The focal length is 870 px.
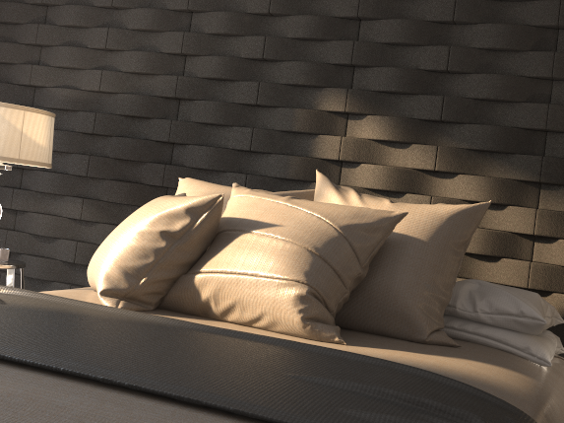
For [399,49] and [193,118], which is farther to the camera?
[193,118]

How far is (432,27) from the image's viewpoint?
343 centimetres

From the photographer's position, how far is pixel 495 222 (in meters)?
3.31

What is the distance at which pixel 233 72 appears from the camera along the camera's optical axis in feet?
12.3

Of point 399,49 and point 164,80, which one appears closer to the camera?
point 399,49

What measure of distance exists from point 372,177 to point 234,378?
1854 mm

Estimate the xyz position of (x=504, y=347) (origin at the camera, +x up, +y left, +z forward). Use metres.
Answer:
(-0.43, -0.71, 2.80)

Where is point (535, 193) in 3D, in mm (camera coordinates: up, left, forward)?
(68, -965, 3274)

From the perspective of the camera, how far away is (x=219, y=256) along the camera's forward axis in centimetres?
259

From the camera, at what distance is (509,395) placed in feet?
7.18

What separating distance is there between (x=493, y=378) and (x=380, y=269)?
1.75ft

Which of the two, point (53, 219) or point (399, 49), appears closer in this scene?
point (399, 49)

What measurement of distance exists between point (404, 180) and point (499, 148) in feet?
1.29

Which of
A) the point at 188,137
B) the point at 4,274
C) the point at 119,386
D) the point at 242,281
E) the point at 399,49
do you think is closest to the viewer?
the point at 119,386

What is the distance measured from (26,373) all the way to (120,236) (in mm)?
981

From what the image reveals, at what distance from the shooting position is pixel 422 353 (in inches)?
96.4

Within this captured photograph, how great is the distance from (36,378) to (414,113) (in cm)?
214

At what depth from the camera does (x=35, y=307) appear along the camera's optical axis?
2.27m

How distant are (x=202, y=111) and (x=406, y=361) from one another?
72.4 inches

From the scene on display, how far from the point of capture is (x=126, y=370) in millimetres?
1712

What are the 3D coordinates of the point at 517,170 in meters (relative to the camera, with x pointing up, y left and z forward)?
(0.16, -0.90, 3.28)

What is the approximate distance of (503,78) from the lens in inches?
130

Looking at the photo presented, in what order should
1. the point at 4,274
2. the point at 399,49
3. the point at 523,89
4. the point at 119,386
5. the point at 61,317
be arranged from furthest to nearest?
the point at 4,274
the point at 399,49
the point at 523,89
the point at 61,317
the point at 119,386
